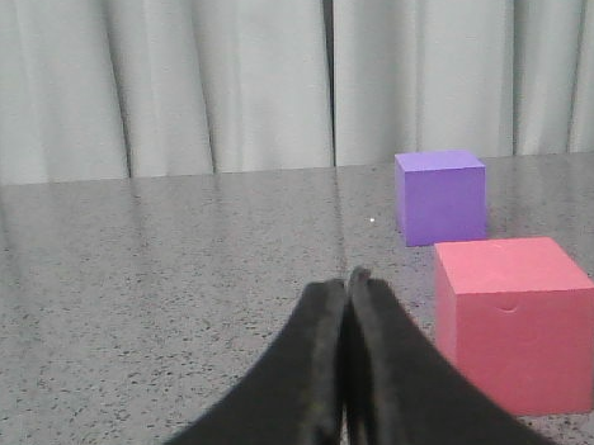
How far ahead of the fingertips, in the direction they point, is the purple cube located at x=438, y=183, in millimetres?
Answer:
335 millimetres
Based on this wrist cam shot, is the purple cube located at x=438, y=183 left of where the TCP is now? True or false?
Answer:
false
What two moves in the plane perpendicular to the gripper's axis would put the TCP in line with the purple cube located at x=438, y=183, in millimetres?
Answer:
right by 75 millimetres and down by 93 millimetres
